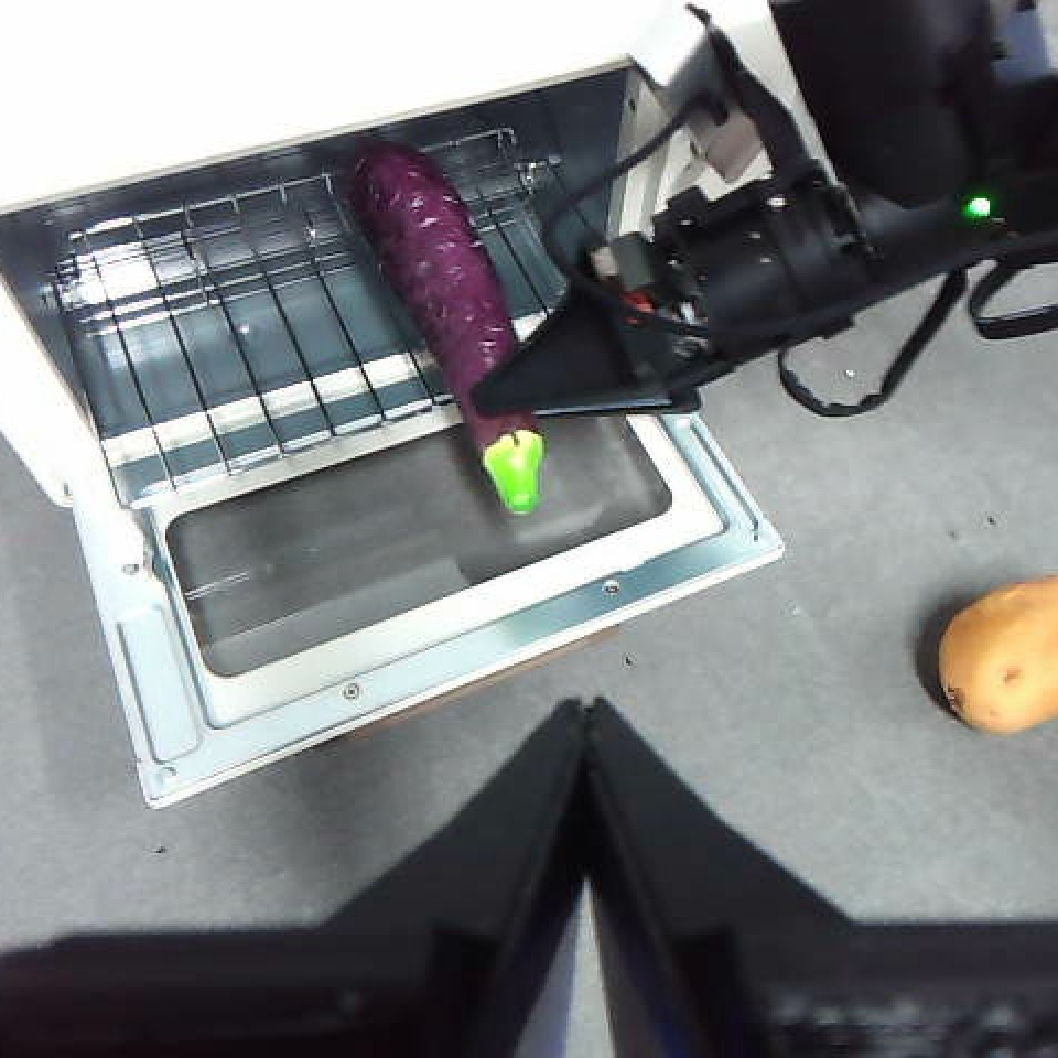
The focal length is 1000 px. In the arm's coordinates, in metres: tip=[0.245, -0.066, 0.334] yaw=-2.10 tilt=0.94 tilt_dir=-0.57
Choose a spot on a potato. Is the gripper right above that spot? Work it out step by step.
Potato: pixel (1043, 644)
Going straight down, the gripper lands at: (543, 1056)
Offset right in the picture: about 0.214 m
Offset up in the picture: about 0.155 m
Picture right, in the arm's axes = (cos(yaw), sin(yaw)) = (cos(-2.10), sin(-2.10)) = (-0.505, -0.863)
Picture up, in the arm's axes = (-sin(yaw), cos(yaw)) = (0.863, -0.505)
Move = offset right * picture right + offset up * picture up = 0.214 * (-0.505, -0.863) + 0.155 * (0.863, -0.505) = (0.026, -0.263) m
New position = tip + move = (0.245, -0.066) + (0.026, -0.263) = (0.271, -0.329) m
Distance to move = sqrt(0.026^2 + (-0.263)^2) = 0.264 m
Lined up (within 0.02 m)? 0.264 >= 0.02, so no
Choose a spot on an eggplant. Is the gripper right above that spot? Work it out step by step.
Eggplant: pixel (413, 214)
Going straight down, the gripper lands at: (543, 1056)
Offset right in the picture: about -0.072 m
Offset up in the picture: about 0.345 m
Picture right, in the arm's axes = (cos(yaw), sin(yaw)) = (cos(-2.10), sin(-2.10)) = (-0.505, -0.863)
Picture up, in the arm's axes = (-sin(yaw), cos(yaw)) = (0.863, -0.505)
Move = offset right * picture right + offset up * picture up = -0.072 * (-0.505, -0.863) + 0.345 * (0.863, -0.505) = (0.334, -0.112) m
New position = tip + move = (0.245, -0.066) + (0.334, -0.112) = (0.579, -0.178) m
Distance to move = sqrt(0.334^2 + (-0.112)^2) = 0.352 m
Lined up (within 0.02 m)? 0.352 >= 0.02, so no
